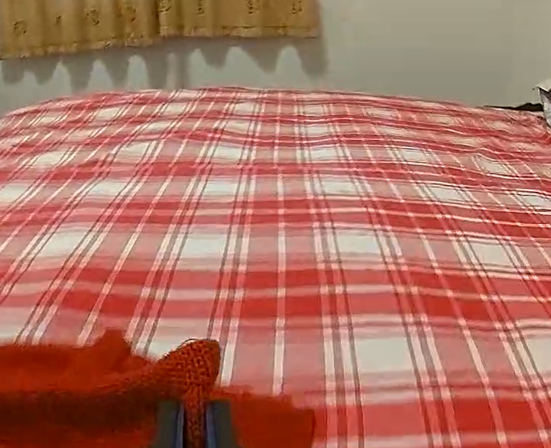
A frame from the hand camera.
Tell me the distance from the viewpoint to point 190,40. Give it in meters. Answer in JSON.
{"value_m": 1.957}
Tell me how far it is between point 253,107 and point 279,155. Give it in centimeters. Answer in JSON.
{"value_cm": 35.5}
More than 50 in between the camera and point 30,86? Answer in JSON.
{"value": true}
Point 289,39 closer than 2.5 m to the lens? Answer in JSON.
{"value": true}
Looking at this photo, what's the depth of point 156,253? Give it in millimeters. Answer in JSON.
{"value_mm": 465}
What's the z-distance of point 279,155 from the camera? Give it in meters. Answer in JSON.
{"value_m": 0.754}
